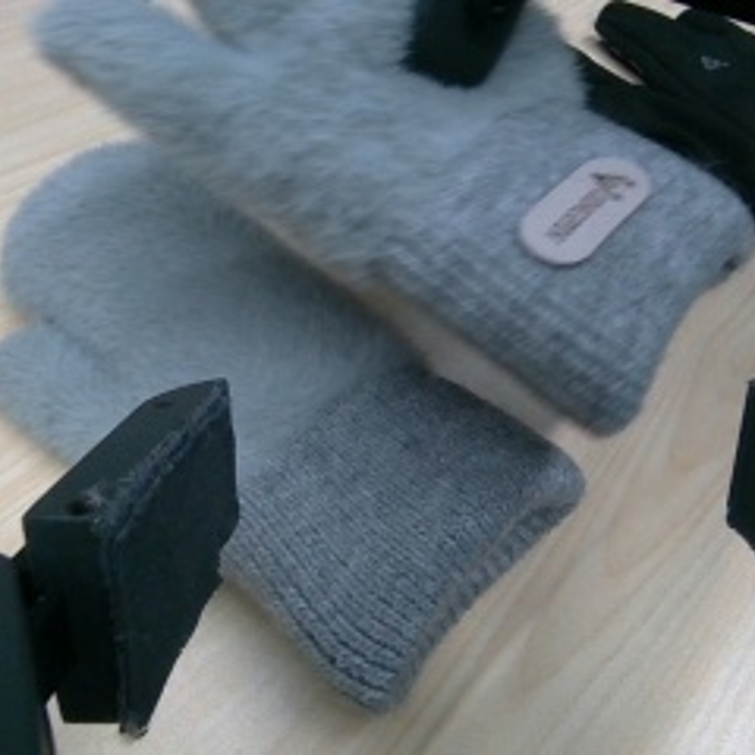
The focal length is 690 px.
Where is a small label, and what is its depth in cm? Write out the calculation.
Location: (580, 212)
Edge pixels: (561, 185), (608, 232)
Span in pixels = sqrt((608 - 561)^2 + (232 - 185)^2) = 66 px
Actual span ≈ 1.5 cm
Depth = focal length * actual span / span in pixels = 690 * 1.5 / 66 = 15.7 cm
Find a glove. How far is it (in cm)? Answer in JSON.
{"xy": [404, 492], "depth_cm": 16.7}
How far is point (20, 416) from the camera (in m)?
0.211
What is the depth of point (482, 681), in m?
0.166
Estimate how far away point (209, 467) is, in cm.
8.7
